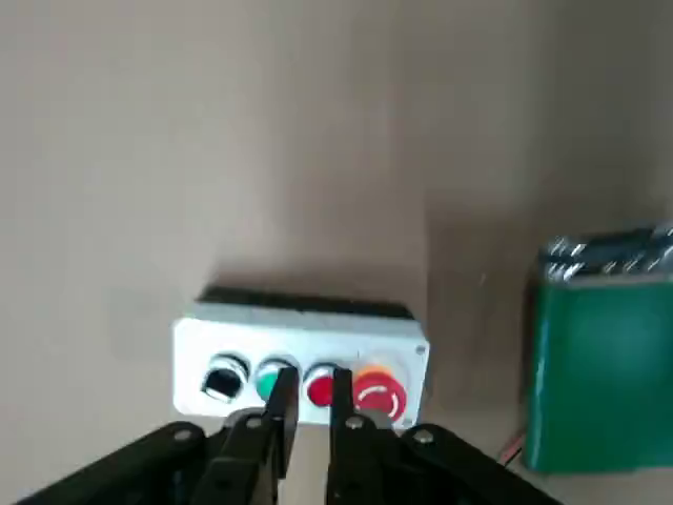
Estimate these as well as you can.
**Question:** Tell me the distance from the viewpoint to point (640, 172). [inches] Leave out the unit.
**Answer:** 12.6

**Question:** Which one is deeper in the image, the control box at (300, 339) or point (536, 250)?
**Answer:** point (536, 250)

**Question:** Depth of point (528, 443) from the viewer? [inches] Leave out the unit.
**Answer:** 12.2

